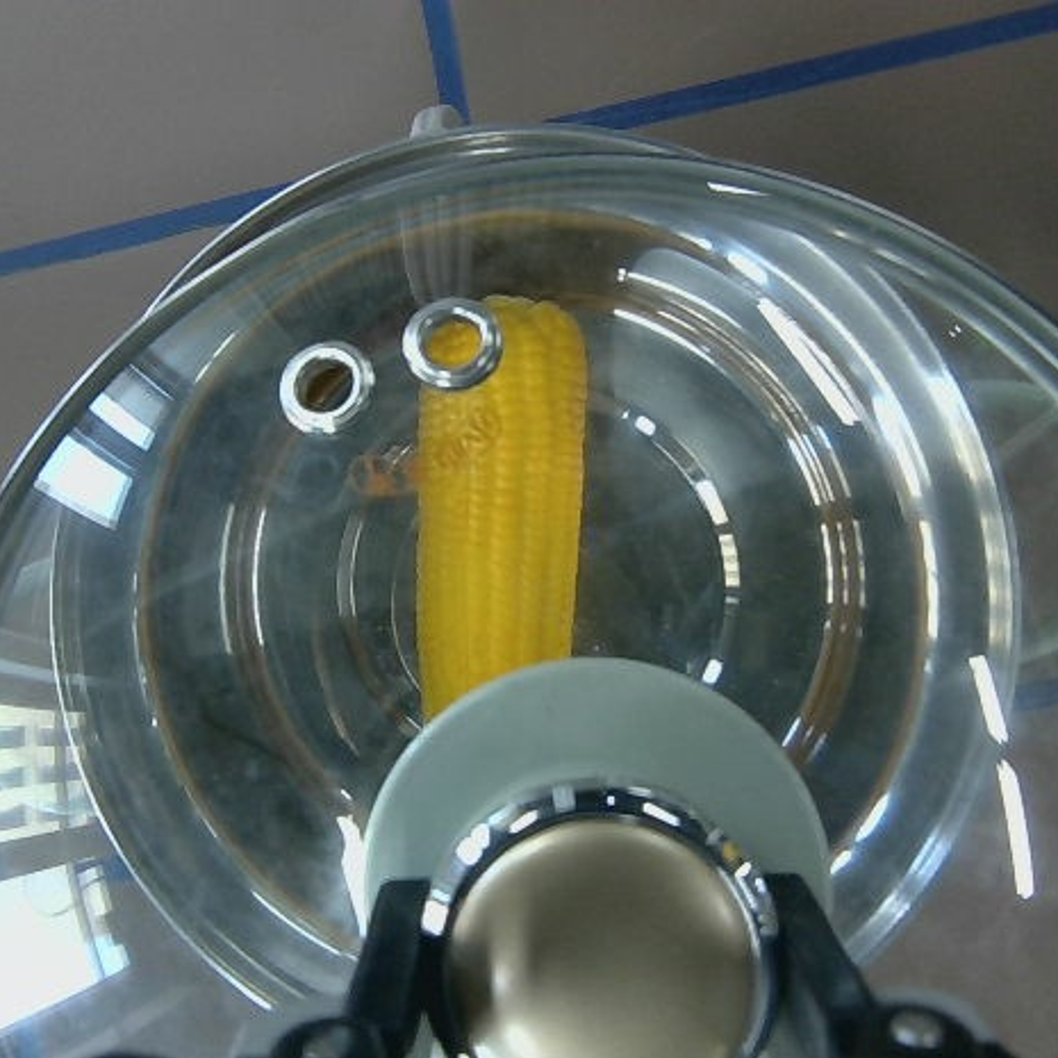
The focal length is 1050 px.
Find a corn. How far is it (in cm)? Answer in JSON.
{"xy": [501, 465], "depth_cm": 22.8}
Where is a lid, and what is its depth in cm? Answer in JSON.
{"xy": [497, 403], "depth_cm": 22.5}
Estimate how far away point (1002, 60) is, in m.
0.37
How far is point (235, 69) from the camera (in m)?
0.39
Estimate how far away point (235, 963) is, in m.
0.23
